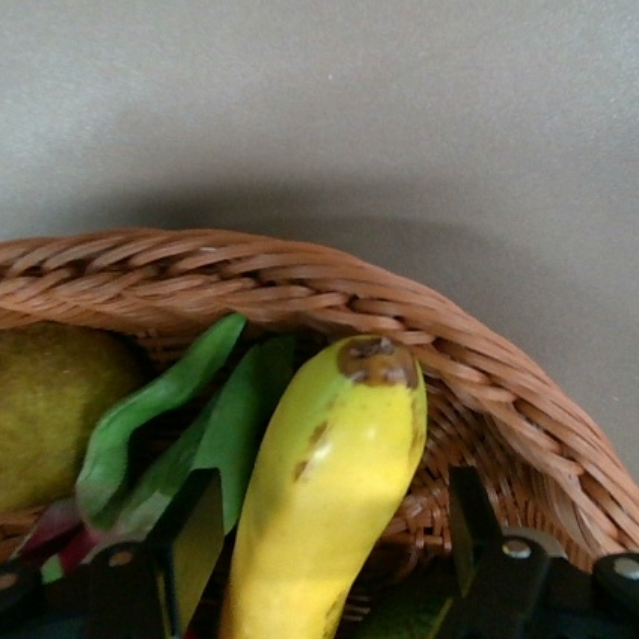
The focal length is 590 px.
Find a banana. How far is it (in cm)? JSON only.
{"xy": [336, 461], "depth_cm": 12.0}
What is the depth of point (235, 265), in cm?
14.0
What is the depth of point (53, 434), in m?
0.176
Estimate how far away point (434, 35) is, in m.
0.182
